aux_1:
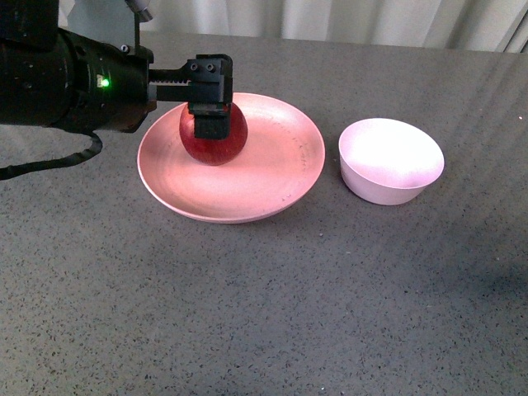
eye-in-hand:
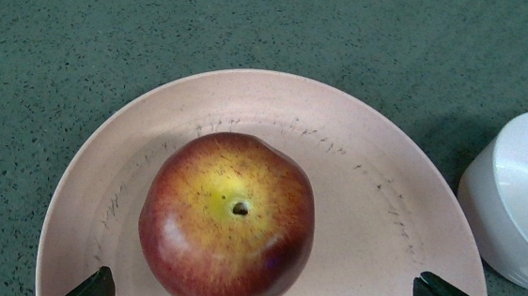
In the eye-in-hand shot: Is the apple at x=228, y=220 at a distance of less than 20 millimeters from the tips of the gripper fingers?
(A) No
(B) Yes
A
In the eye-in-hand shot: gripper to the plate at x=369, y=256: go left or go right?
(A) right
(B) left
A
